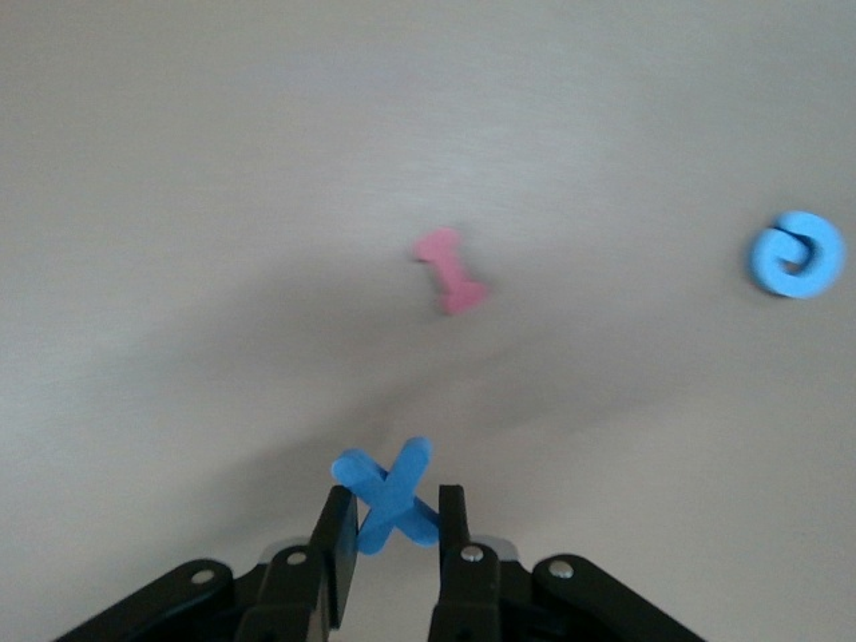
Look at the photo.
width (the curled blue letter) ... 32 mm
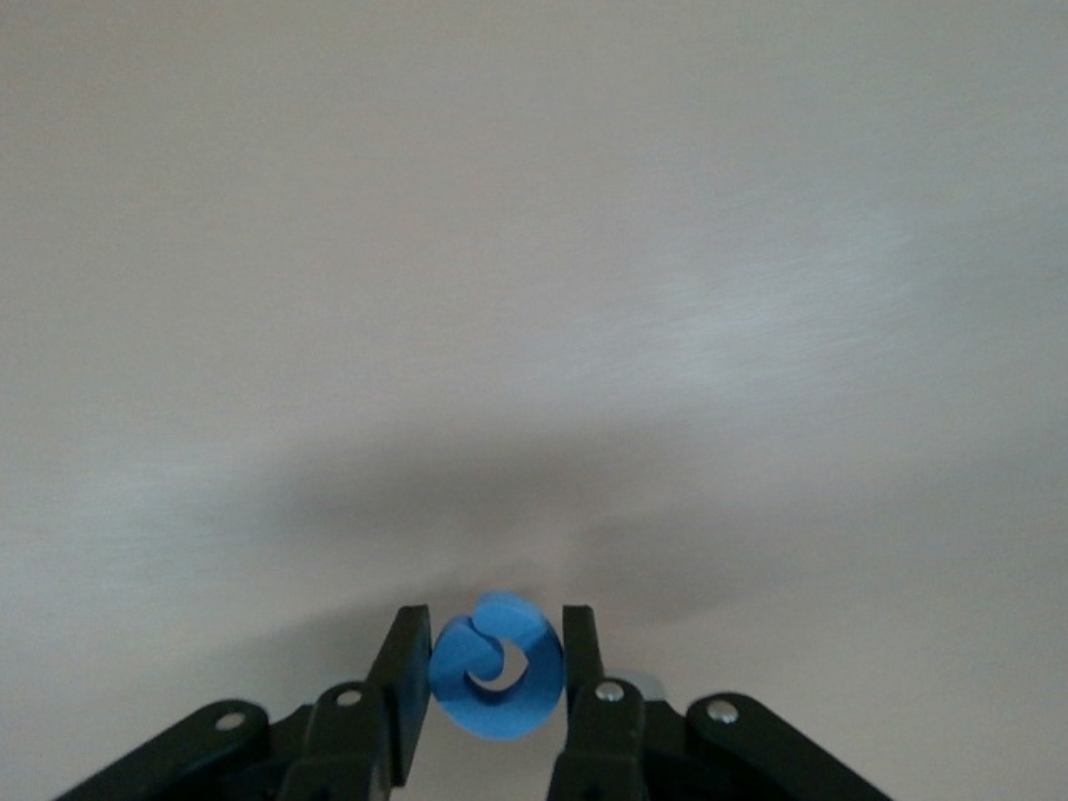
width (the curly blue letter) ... 31 mm
